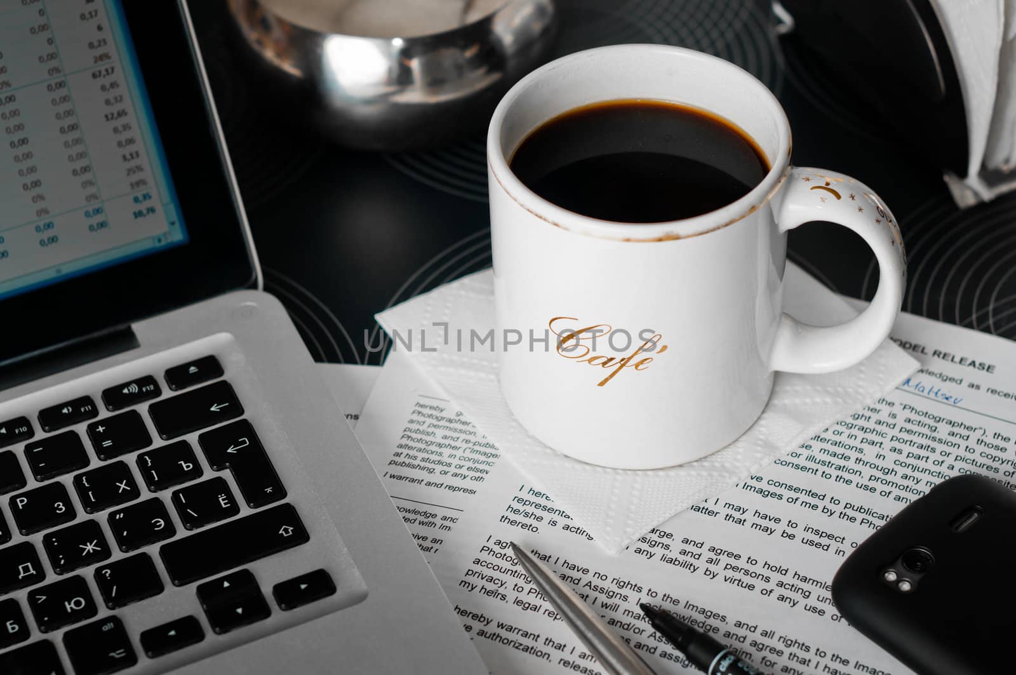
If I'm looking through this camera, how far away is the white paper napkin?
0.447 m
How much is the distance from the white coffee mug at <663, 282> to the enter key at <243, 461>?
0.133 m
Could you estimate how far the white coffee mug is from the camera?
0.402 m
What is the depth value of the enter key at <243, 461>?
0.433 m
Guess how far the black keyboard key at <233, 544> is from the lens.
0.414 m
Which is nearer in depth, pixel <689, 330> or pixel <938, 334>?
pixel <689, 330>
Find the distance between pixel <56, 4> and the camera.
0.426 m
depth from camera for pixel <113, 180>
0.457 m
